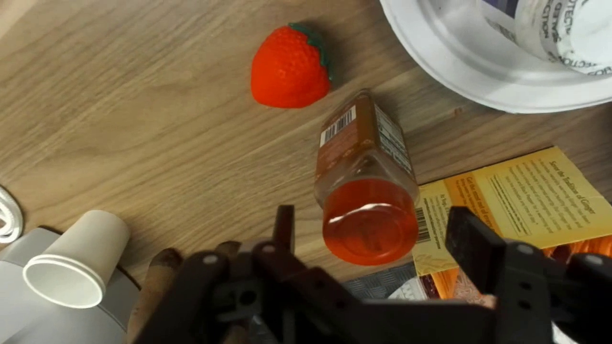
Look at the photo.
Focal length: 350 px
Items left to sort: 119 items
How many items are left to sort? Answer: There are 119 items left to sort.
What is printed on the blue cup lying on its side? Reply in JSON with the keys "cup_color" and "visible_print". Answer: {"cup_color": "white, not blue", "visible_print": null}
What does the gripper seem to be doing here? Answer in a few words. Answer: Reaching for a bottle.
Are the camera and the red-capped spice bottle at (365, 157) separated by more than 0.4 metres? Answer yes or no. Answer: no
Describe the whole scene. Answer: A dark gripper is held over a wooden surface, with a red-capped bottle between its fingers and a red strawberry-shaped object beyond it. A white plate with a roll of tape on it is at the top right, and a yellow and orange printed packet lies at the right. A white paper cup lies on its side at the lower left.
